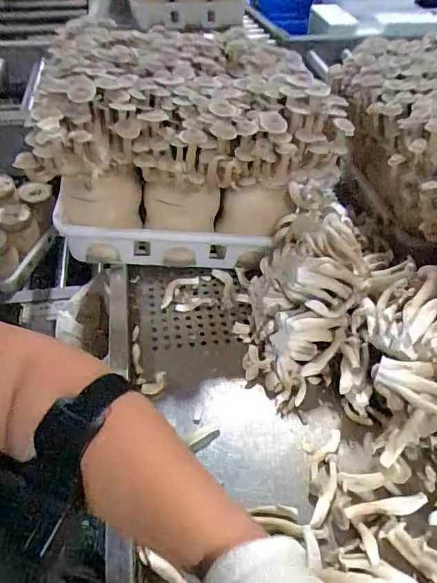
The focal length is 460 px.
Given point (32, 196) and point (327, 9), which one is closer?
point (32, 196)

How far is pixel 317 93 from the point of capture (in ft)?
2.43

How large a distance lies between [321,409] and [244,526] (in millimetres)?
465

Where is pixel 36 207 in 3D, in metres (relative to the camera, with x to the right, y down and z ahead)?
(-0.676, -0.313, 1.709)

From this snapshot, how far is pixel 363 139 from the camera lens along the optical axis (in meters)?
0.94

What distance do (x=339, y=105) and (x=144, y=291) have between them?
47.9cm

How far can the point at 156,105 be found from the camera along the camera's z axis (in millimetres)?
740

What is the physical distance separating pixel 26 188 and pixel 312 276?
1.45m

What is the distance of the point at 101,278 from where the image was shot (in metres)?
1.49

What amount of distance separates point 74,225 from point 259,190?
0.34m

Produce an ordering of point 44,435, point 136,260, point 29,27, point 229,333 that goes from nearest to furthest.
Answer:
point 44,435
point 229,333
point 136,260
point 29,27

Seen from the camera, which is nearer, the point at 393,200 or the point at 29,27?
the point at 393,200

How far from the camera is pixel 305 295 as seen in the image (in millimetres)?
730

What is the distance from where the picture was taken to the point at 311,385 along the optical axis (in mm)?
725

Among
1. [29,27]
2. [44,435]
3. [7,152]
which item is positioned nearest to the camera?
[44,435]

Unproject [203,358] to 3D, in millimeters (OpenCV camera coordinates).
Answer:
(-24, 109, 758)

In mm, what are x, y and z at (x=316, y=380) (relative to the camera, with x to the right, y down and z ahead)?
(154, 140, 723)

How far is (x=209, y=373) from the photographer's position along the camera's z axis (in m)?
0.75

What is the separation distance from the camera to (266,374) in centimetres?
72.3

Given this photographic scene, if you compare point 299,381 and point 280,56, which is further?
point 280,56

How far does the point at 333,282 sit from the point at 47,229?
1.29 metres

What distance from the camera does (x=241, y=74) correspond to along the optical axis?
2.962 feet

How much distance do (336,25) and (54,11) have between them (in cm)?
144.0
